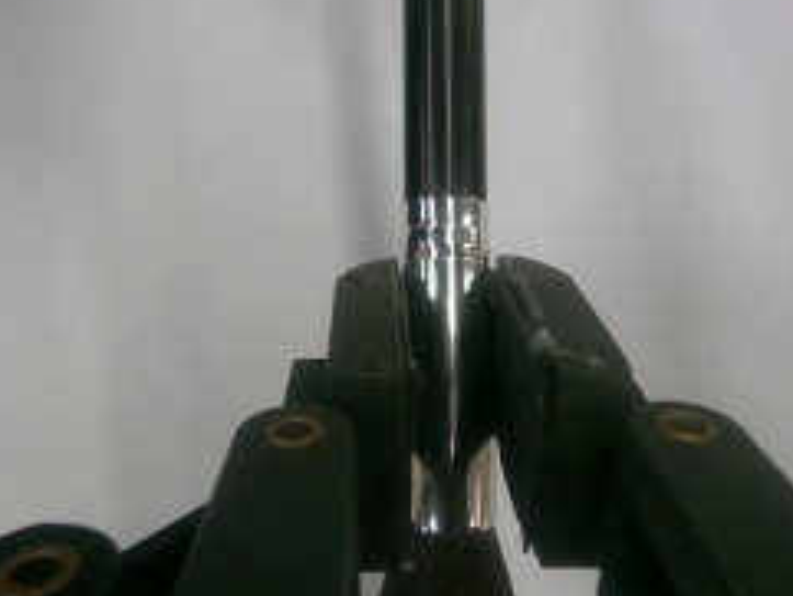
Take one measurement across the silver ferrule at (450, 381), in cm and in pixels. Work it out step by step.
Real span ≈ 4.3 cm
Opposite edges: (445, 198), (455, 527)
Apparent span = √((455 - 445)² + (527 - 198)²) = 329 px
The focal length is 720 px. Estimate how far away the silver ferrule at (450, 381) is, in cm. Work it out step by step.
Depth = focal length × real span / apparent span = 720 × 4.3 / 329 = 9.4 cm
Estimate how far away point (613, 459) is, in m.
0.07
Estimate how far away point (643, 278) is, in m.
0.18
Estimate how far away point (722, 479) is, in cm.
6.4
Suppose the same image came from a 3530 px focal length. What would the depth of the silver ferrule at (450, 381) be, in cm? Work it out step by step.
Depth = focal length × real span / apparent span = 3530 × 4.3 / 329 = 46.1 cm
